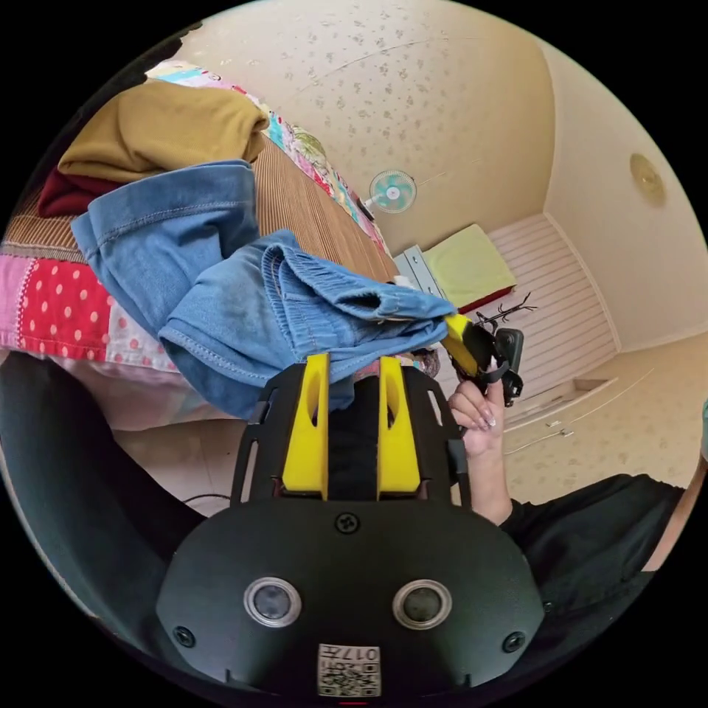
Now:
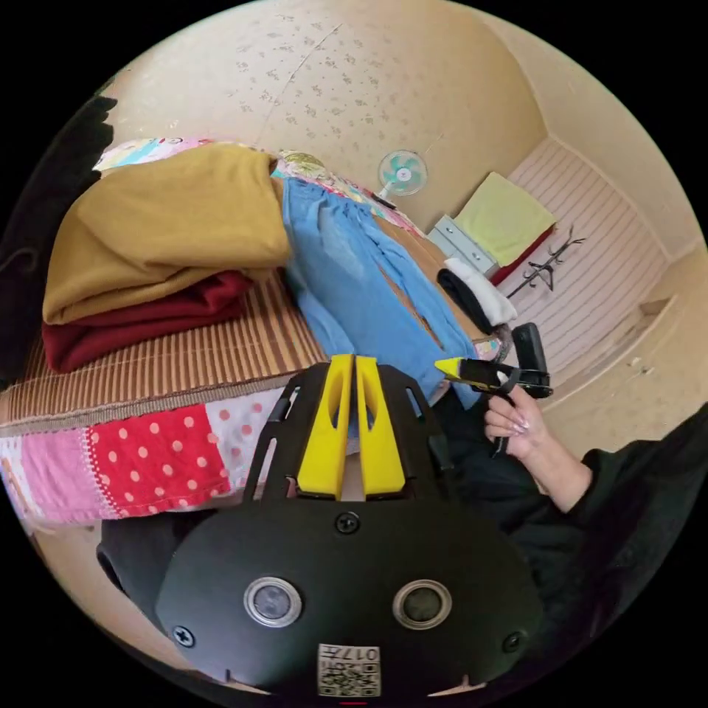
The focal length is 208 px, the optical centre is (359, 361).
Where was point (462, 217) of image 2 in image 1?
[431, 252]
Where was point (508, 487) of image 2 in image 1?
hidden
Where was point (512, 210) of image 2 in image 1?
[478, 261]
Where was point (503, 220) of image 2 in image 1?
[467, 267]
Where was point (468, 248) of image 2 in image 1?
[426, 281]
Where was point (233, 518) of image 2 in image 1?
on the gripper
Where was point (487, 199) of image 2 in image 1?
[460, 245]
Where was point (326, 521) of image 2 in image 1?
on the gripper
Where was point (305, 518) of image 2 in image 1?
on the gripper
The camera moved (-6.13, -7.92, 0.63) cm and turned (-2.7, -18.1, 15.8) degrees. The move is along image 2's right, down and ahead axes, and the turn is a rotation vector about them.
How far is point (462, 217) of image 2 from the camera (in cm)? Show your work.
Match in image 1: (431, 252)
Lens distortion: too large to triangulate
Estimated depth ≈ 210.7 cm
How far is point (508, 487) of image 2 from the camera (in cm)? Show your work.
Match in image 1: hidden, so can't triangulate
Estimated depth ≈ 35.4 cm
